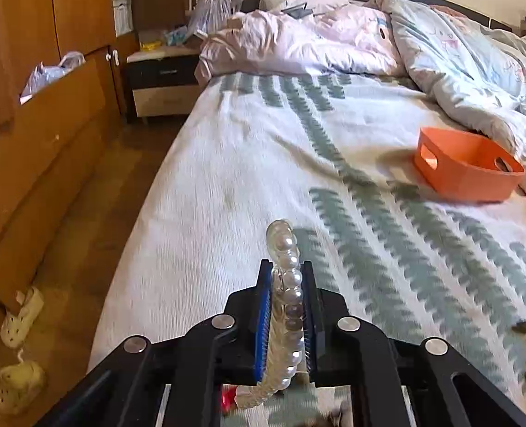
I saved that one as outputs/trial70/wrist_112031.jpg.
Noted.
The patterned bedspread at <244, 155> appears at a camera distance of 47.2 centimetres.
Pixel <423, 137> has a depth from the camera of 40.6 centimetres.
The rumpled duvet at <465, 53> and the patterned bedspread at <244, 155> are 110.9 centimetres apart.
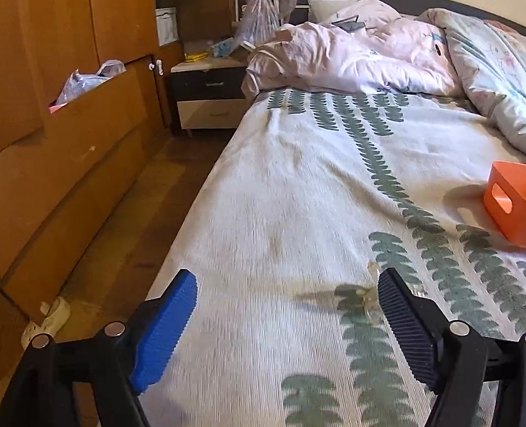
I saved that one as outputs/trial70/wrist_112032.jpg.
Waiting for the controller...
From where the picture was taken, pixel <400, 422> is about 16.7 centimetres away.
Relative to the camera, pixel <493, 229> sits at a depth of 29.7 centimetres.
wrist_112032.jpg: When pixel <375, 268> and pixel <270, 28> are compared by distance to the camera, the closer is pixel <375, 268>.
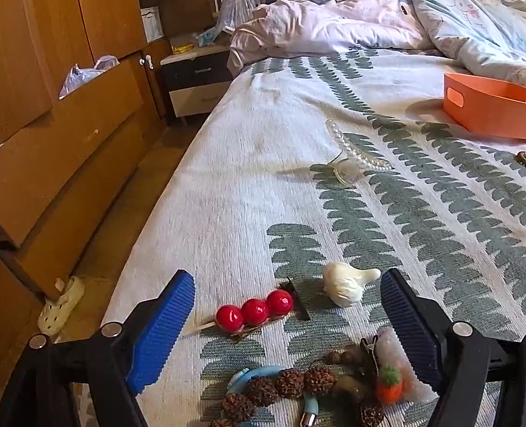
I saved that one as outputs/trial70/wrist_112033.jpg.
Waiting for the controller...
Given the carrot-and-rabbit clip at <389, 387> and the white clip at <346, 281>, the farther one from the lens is the white clip.
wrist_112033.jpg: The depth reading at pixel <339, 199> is 29.4 centimetres.
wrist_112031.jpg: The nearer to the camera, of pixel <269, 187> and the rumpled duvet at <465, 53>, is pixel <269, 187>.
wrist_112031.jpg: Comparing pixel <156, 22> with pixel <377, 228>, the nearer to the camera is pixel <377, 228>.
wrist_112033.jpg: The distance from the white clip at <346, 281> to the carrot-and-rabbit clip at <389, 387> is 7.9 centimetres.
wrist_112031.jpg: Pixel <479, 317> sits 23.0 centimetres from the camera.
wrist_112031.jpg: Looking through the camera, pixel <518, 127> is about 42.7 centimetres away.
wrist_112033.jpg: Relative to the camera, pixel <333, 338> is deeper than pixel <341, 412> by 3.9 centimetres.
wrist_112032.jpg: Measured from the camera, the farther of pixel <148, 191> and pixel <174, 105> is pixel <174, 105>.
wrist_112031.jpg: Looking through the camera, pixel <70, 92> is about 73.1 centimetres away.
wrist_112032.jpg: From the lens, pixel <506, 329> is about 19.9 centimetres away.
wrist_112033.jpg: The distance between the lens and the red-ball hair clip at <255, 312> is 18.5 centimetres.
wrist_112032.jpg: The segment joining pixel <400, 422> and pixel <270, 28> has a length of 130.5 centimetres.
